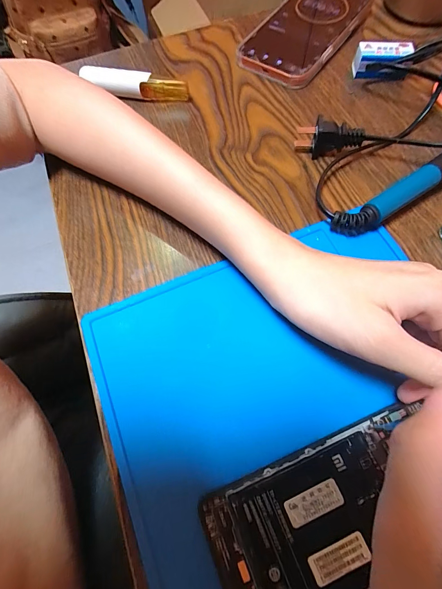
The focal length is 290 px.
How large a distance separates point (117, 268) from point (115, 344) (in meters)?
0.056

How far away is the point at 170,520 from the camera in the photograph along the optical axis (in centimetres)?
15.7

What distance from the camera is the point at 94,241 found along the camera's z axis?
0.227 m

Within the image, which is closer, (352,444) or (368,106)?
(352,444)

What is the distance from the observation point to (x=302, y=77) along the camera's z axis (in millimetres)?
279

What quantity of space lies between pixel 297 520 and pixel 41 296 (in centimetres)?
40.7

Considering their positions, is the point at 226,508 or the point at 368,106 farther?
the point at 368,106

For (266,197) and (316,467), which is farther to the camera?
(266,197)

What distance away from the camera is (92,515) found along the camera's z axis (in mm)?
290

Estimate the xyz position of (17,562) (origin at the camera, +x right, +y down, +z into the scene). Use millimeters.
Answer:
(-149, 196, 214)

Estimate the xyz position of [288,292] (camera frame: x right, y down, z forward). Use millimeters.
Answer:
(37, -1, 159)

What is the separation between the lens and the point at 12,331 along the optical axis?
39.8cm

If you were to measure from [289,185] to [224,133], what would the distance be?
0.261 feet

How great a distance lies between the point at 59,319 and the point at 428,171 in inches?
17.96

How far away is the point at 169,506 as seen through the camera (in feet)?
0.524

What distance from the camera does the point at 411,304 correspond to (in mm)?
139

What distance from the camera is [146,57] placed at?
313mm

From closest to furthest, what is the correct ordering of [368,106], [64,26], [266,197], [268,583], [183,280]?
[268,583] → [183,280] → [266,197] → [368,106] → [64,26]

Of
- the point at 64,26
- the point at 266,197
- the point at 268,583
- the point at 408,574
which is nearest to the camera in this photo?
the point at 408,574

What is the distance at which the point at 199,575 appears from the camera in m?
0.149

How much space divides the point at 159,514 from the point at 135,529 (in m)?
0.014

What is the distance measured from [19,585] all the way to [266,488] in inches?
8.04

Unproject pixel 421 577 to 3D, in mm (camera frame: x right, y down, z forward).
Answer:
(60, 85, 87)
